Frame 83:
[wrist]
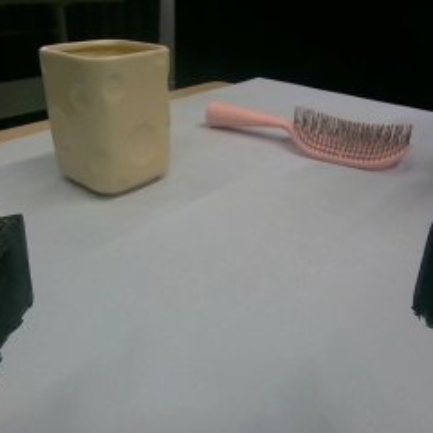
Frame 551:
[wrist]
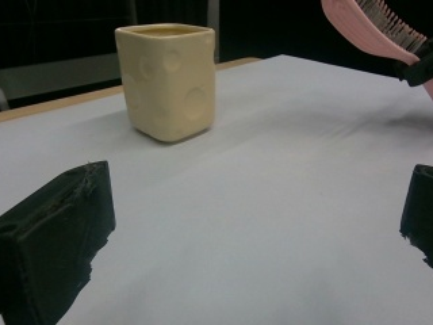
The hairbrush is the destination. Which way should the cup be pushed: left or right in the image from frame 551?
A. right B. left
A
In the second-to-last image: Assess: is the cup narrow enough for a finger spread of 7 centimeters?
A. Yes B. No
B
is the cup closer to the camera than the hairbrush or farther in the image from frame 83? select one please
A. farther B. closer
B
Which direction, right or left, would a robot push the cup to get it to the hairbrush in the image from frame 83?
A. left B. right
B
